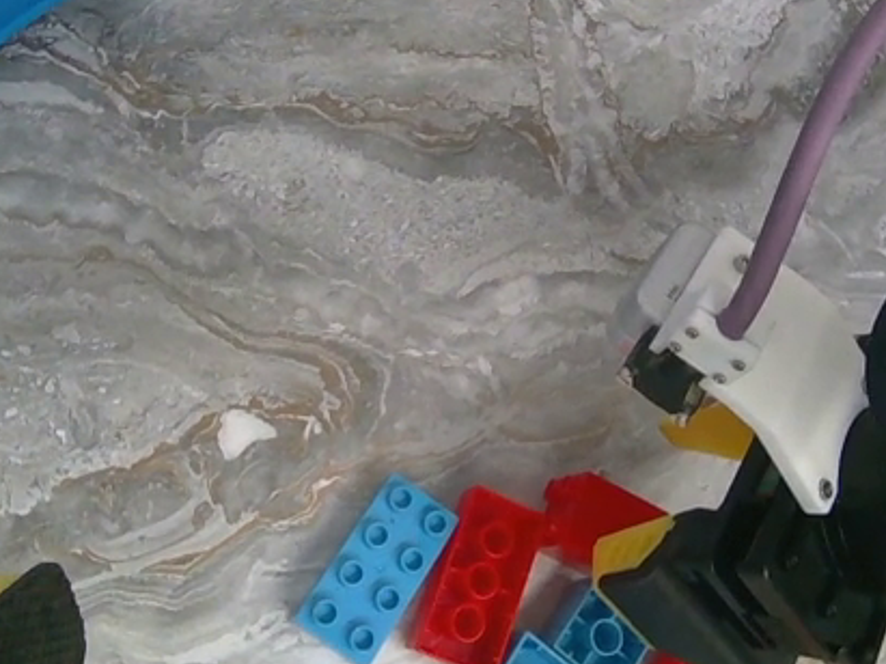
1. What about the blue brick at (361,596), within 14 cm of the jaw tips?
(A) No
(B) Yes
A
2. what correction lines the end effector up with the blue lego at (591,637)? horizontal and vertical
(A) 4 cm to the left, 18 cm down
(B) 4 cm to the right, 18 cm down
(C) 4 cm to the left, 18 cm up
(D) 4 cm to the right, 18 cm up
B
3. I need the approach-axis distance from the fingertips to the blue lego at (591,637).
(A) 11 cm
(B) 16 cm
B
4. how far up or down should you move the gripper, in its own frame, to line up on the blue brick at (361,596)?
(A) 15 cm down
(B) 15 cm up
A
